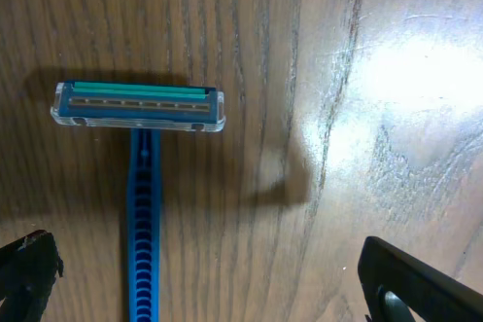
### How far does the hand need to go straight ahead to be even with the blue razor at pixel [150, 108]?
0.006m

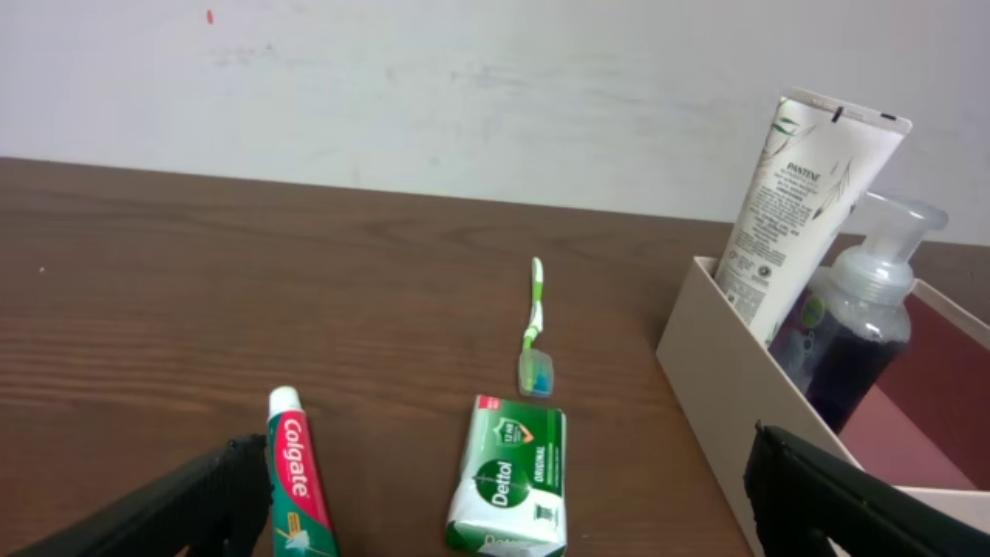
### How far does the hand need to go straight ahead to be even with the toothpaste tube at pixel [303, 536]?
0.082m

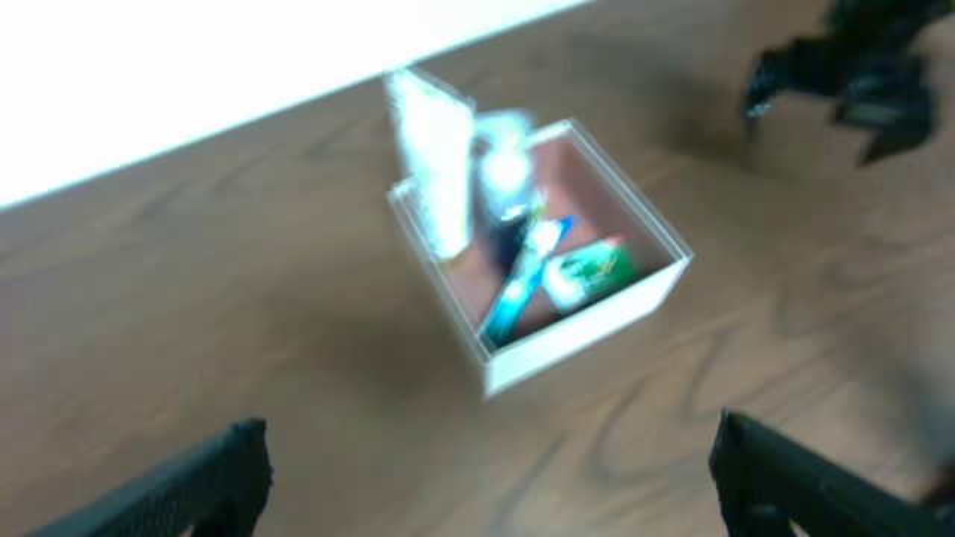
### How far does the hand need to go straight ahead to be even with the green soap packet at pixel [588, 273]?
0.350m

